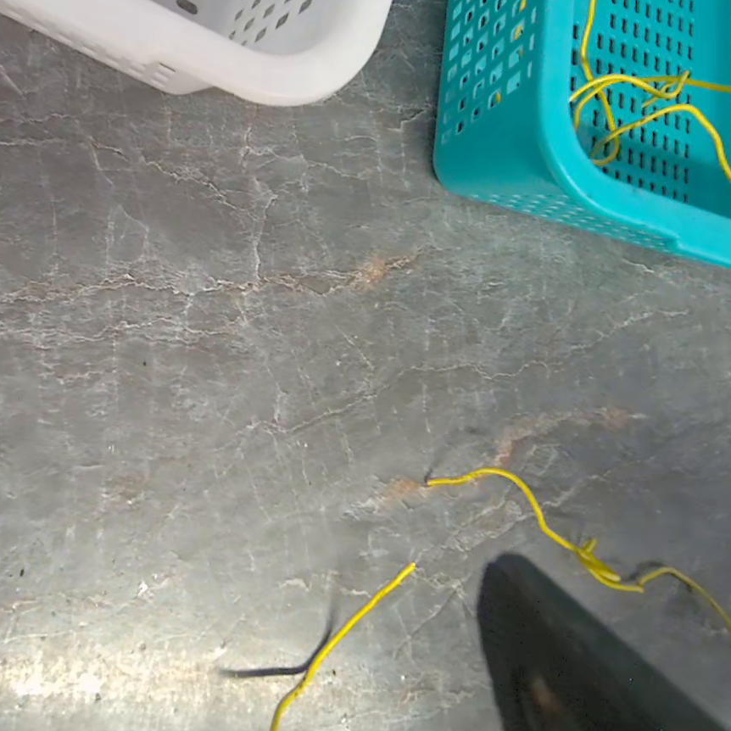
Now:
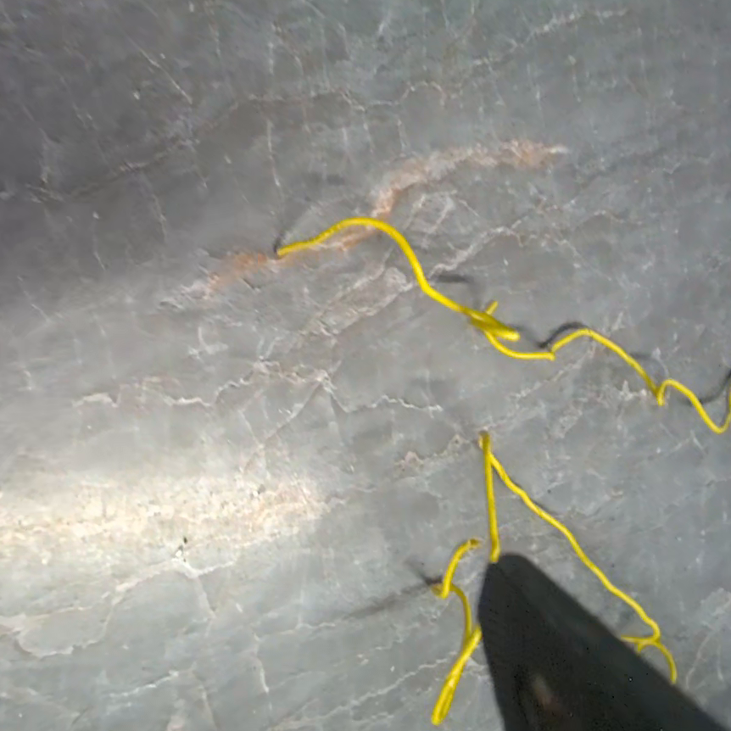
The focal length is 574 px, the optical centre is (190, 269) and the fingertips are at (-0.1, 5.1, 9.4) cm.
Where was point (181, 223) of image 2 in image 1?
[361, 455]
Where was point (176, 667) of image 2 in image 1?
out of view
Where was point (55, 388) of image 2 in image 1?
[269, 571]
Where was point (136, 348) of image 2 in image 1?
[325, 547]
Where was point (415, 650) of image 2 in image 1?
out of view
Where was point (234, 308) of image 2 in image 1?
[394, 522]
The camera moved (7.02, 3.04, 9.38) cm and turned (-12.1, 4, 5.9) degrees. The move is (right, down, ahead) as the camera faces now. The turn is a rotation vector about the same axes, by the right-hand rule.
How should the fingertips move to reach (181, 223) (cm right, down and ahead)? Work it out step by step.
In image 1: (361, 455)
Lens distortion: small
Corrected for the turn = (361, 455) rotated by (12.1, -4, -5.9) degrees = (323, 311)
Disparity in x = 323 - 181 = 142 px
Pixels from centre = 323 - 190 = 133 px
Depth = (focal length · move right - pixels from centre · move ahead) / disparity = (574 · 7.02 - 133 · 9.38) / 142 = (4029.48 - 1247.54) / 142 = 2781.94 / 142 = 19.6 cm
Right of the camera = (x - centre x) · depth / focal length = (181 - 190) · 19.6 / 574 = -0.3 cm
Down from the camera = (y - centre y) · depth / focal length = (223 - 269) · 19.6 / 574 = -1.6 cm
Offset = (right, down, depth) - fingertips = (-0.3, -1.6, 19.6) - (-0.1, 5.1, 9.4) = (-0.2, -6.7, 10.2) cm
If I closed now, would that point be between the fingertips? no
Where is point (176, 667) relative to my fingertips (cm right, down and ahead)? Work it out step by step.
In image 1: out of view, so can't triangulate
Depth ≈ 20.7 cm
Right of the camera ≈ -0.5 cm
Down from the camera ≈ 13.4 cm
Offset = (right, down, depth) - fingertips = (-0.5, 13.4, 20.7) - (-0.1, 5.1, 9.4) = (-0.4, 8.3, 11.3) cm
If I closed now, would that point be between the fingertips? no
